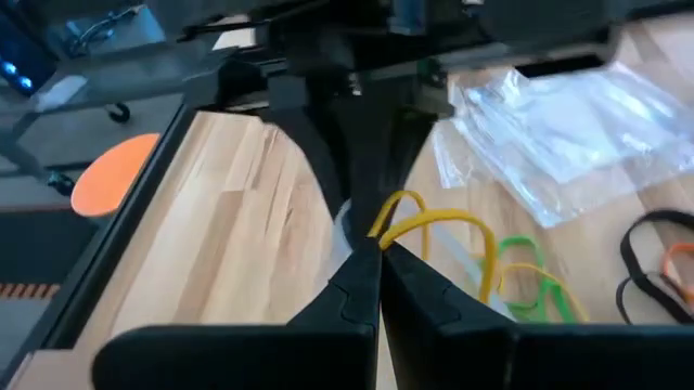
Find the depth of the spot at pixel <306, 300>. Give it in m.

0.296 m

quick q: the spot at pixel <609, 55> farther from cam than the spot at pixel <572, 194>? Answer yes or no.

no

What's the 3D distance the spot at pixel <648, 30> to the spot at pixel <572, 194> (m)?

0.262 m

